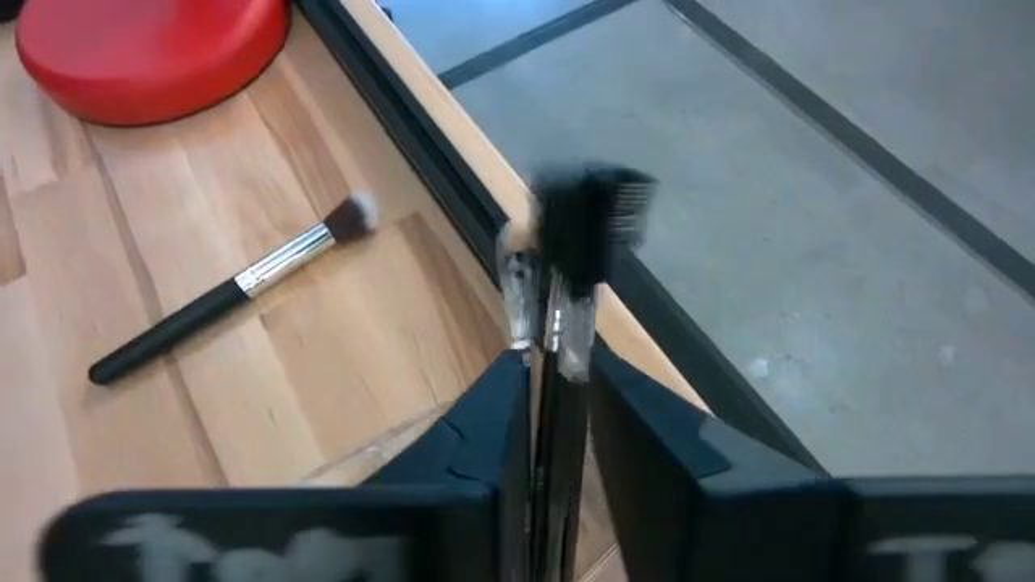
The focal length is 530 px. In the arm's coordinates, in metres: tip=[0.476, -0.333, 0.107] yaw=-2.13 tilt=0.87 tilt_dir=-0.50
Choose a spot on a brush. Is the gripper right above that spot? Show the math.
Brush: pixel (558, 307)
Going straight down, the gripper lands at: (565, 375)
Error right in the image ≈ -0.001 m
Error up in the image ≈ 0.008 m
Image right, in the arm's axes = (cos(yaw), sin(yaw)) = (cos(-2.13), sin(-2.13)) = (-0.531, -0.848)
Image up, in the arm's axes = (-sin(yaw), cos(yaw)) = (0.848, -0.531)
Move = error right · image right + error up · image up = -0.001 · (-0.531, -0.848) + 0.008 · (0.848, -0.531) = (0.007, -0.003) m
Target = tip + move = (0.476, -0.333) + (0.007, -0.003) = (0.483, -0.336) m
Length of the move = √(0.007² + (-0.003)²) = 0.008 m
Lined up (within 0.02 m)? 0.008 < 0.02, so yes
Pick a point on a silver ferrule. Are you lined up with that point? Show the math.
Silver ferrule: pixel (521, 307)
Going straight down, the gripper lands at: (565, 375)
Error right in the image ≈ -0.009 m
Error up in the image ≈ 0.012 m
Image right, in the arm's axes = (cos(yaw), sin(yaw)) = (cos(-2.13), sin(-2.13)) = (-0.531, -0.848)
Image up, in the arm's axes = (-sin(yaw), cos(yaw)) = (0.848, -0.531)
Move = error right · image right + error up · image up = -0.009 · (-0.531, -0.848) + 0.012 · (0.848, -0.531) = (0.015, 0.001) m
Target = tip + move = (0.476, -0.333) + (0.015, 0.001) = (0.491, -0.332) m
Length of the move = √(0.015² + 0.001²) = 0.015 m
Lined up (within 0.02 m)? 0.015 < 0.02, so yes
